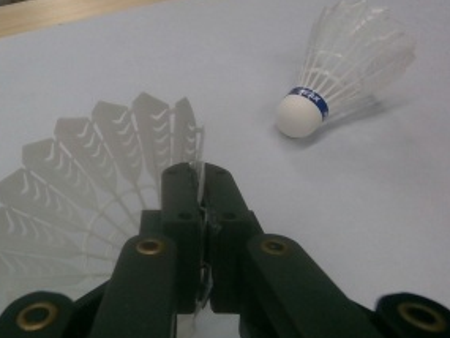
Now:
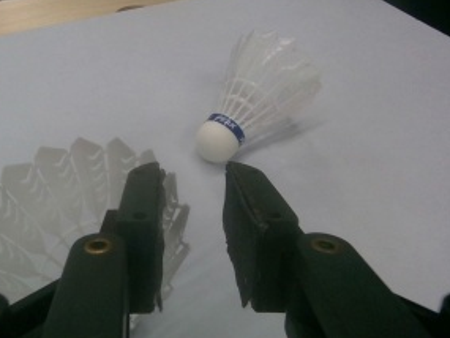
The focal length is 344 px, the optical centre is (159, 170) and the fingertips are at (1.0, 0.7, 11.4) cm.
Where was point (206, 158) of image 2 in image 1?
[285, 133]
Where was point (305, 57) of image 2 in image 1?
[399, 26]
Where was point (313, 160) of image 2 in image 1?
[399, 137]
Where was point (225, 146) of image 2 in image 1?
[307, 120]
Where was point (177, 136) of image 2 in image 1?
[254, 113]
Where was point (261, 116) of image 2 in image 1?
[347, 89]
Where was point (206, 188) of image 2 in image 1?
[285, 164]
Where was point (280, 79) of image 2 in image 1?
[369, 50]
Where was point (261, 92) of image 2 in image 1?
[348, 64]
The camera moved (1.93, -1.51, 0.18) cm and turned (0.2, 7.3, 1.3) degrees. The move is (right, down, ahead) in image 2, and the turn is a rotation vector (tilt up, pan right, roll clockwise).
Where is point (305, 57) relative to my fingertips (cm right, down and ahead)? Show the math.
Match in image 1: (399, 26)
Lens distortion: small
Without the rotation = (399, 26) rotated by (-0.2, -7.3, -1.3) degrees = (336, 33)
Parallax in x = 336 − 305 = 31 px
Pixels from centre = 336 − 159 = 177 px
Depth = (focal length × move right − pixels from centre × move ahead) ÷ parallax = (344 × 1.93 − 177 × 0.18) ÷ 31 = (663.92 − 31.86) ÷ 31 = 632.06 ÷ 31 = 20.4 cm
Right of the camera = (x − centre x) × depth ÷ focal length = (305 − 159) × 20.4 ÷ 344 = 8.7 cm
Down from the camera = (y − centre y) × depth ÷ focal length = (57 − 170) × 20.4 ÷ 344 = -6.7 cm
Offset = (right, down, depth) − fingertips = (8.7, -6.7, 20.4) − (1.0, 0.7, 11.4) = (7.7, -7.4, 9.0) cm
Between the fingers? no
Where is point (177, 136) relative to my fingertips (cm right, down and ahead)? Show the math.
Match in image 1: (254, 113)
Lens distortion: small
Without the rotation = (254, 113) rotated by (-0.2, -7.3, -1.3) degrees = (207, 114)
Parallax in x = 207 − 177 = 30 px
Pixels from centre = 207 − 159 = 48 px
Depth = (focal length × move right − pixels from centre × move ahead) ÷ parallax = (344 × 1.93 − 48 × 0.18) ÷ 30 = (663.92 − 8.64) ÷ 30 = 655.28 ÷ 30 = 21.8 cm
Right of the camera = (x − centre x) × depth ÷ focal length = (177 − 159) × 21.8 ÷ 344 = 1.1 cm
Down from the camera = (y − centre y) × depth ÷ focal length = (136 − 170) × 21.8 ÷ 344 = -2.2 cm
Offset = (right, down, depth) − fingertips = (1.1, -2.2, 21.8) − (1.0, 0.7, 11.4) = (0.1, -2.9, 10.4) cm
Between the fingers? no
